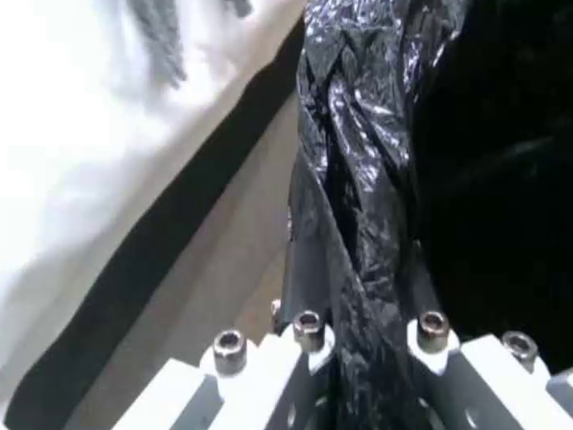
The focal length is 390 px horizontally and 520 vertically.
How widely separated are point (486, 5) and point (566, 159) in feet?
0.26

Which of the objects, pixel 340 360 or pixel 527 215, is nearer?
pixel 340 360

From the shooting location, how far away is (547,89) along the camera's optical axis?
0.16 metres

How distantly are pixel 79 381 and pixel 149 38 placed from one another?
0.676ft

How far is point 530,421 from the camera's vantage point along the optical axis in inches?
2.58

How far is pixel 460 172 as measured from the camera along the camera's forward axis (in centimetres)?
17.8

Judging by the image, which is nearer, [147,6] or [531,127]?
[531,127]

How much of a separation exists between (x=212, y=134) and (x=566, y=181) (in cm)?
28.3

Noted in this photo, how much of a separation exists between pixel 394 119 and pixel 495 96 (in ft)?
0.26

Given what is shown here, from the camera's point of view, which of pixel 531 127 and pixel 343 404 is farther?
pixel 531 127

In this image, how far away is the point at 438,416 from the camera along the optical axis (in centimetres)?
9.3

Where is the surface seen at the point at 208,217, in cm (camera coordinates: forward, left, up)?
(39.5, 7.7, -0.2)

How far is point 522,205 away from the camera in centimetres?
18.7

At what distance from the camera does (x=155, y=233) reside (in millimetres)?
339

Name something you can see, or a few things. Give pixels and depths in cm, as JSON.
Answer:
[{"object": "bin", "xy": [541, 140], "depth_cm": 17.2}]

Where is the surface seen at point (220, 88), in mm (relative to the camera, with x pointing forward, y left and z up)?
(322, 52, 76)

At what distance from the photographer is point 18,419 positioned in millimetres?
282

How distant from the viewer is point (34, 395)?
286 millimetres
